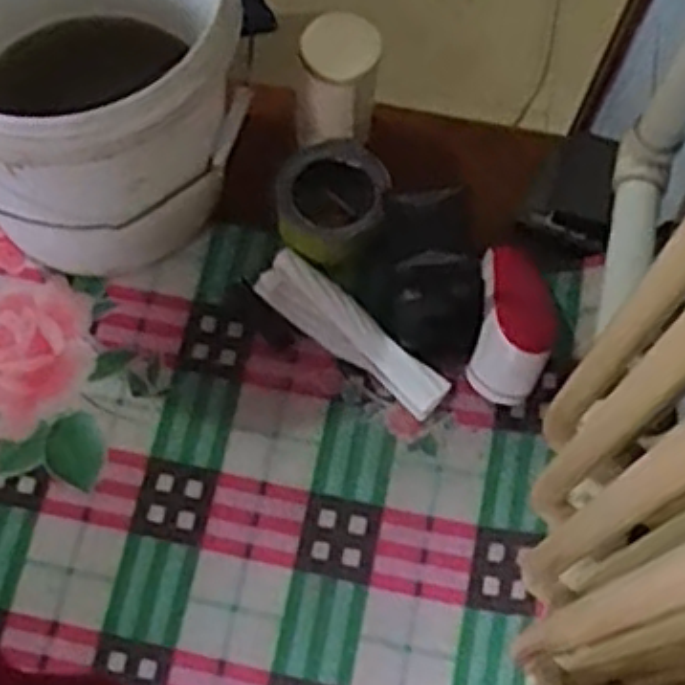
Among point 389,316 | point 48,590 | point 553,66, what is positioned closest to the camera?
point 48,590

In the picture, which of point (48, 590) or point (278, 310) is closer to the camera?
point (48, 590)

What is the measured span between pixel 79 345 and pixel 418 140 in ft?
1.194

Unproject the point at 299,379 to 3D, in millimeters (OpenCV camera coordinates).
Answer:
(-37, 32, 923)

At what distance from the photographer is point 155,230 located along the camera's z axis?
0.882 meters

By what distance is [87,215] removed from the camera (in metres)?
0.824

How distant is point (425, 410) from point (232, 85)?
31.2 centimetres

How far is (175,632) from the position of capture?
2.771ft

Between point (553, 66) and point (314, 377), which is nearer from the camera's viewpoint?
point (314, 377)

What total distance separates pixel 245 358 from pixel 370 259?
13.7 cm

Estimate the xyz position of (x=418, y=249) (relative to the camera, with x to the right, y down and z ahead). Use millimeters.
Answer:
(60, -74, 856)

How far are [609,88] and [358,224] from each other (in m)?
0.503

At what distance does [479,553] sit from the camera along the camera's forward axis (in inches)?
34.24

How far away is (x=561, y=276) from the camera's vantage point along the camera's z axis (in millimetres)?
933

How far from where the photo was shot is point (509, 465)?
87.8 cm

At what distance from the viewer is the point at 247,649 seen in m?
0.847

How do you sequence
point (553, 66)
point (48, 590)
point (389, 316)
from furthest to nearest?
point (553, 66), point (389, 316), point (48, 590)

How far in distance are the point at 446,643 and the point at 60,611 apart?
304 mm

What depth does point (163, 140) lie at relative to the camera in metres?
0.769

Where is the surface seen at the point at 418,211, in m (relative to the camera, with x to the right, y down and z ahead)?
(0.059, -0.102, 0.838)

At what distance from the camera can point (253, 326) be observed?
935 mm

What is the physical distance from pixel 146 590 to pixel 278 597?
10.6cm
